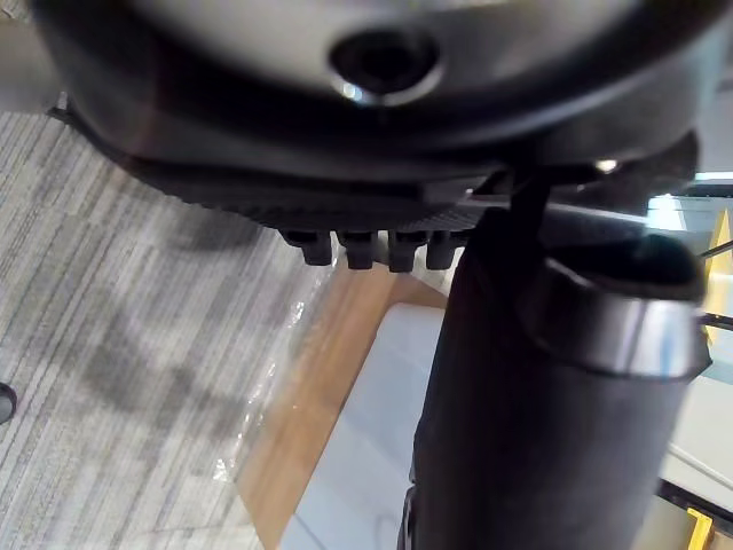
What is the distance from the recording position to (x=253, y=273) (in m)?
0.696

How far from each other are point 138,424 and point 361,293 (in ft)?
1.564

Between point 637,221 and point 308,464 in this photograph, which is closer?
point 637,221

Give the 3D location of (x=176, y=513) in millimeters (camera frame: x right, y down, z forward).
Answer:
(-432, 463, 710)

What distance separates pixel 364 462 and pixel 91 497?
19.90 inches

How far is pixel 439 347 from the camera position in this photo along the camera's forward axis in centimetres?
6.9

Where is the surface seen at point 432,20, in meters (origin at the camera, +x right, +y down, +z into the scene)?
(0.005, -0.030, 0.038)

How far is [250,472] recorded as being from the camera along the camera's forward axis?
2.622 feet

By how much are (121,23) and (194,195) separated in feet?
0.086

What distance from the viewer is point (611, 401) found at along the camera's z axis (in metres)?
0.047

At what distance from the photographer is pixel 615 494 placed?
5.1cm

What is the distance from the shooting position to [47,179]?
482 mm

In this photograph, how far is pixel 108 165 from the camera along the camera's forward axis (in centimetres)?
51.9

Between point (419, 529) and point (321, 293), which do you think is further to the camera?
point (321, 293)

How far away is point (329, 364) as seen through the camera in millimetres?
705

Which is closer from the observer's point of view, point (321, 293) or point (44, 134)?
point (44, 134)

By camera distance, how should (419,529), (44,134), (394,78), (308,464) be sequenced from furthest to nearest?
(308,464) → (44,134) → (419,529) → (394,78)

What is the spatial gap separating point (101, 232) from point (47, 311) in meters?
0.143

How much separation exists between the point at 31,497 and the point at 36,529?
0.065m

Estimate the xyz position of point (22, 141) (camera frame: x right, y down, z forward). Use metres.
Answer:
(-0.497, -0.207, 0.457)

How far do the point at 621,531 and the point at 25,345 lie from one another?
736mm

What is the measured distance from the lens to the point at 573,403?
47 millimetres

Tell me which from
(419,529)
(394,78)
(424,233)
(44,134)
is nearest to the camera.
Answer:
(394,78)
